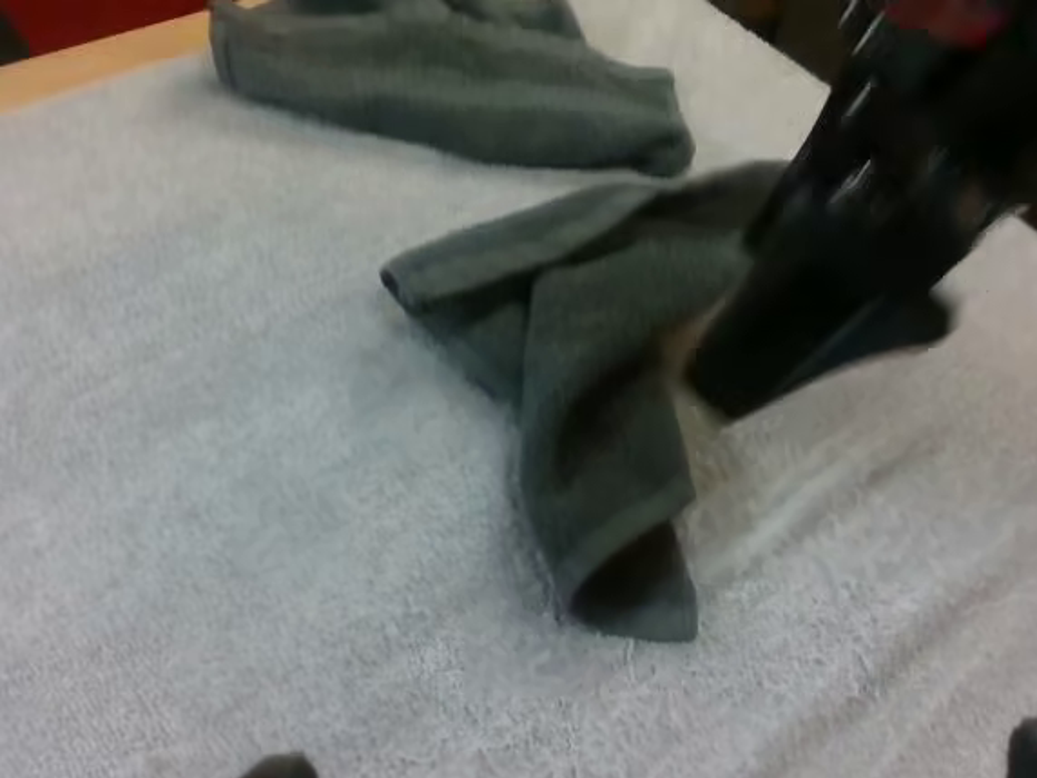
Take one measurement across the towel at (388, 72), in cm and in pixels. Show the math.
Actual size ≈ 23.9 cm
Opposite edges: (214, 60), (673, 92)
Size in the image = sqrt((673 - 214)^2 + (92 - 60)^2) = 460 px
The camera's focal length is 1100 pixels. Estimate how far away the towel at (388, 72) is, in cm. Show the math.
Depth = focal length * actual size / size in the image = 1100 * 23.9 / 460 = 57.2 cm
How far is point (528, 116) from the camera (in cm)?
56.3
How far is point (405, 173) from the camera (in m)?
0.54
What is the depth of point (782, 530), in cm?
45.7
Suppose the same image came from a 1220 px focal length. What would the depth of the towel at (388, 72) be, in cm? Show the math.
Depth = focal length * actual size / size in the image = 1220 * 23.9 / 460 = 63.4 cm
